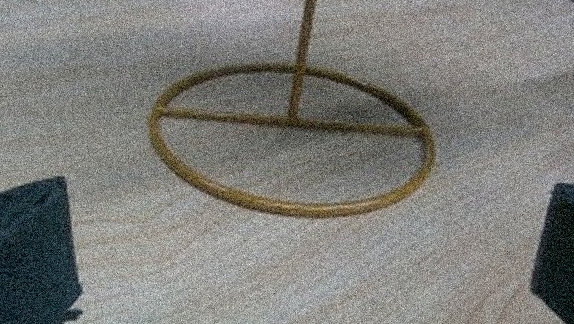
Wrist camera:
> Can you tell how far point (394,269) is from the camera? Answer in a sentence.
It's 0.197 meters away.
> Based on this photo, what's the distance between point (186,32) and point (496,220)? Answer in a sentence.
The distance is about 0.274 meters.
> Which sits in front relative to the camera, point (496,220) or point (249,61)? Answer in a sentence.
Pretty sure it's point (496,220).
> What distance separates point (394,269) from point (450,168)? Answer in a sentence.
That's roughly 0.090 meters.
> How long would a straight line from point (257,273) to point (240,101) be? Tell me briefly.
Around 0.142 meters, point to point.
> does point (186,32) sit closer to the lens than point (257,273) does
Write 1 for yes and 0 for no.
0
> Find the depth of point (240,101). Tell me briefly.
Depth: 0.301 meters.
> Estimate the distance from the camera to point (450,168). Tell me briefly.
Roughly 0.265 meters from the viewpoint.
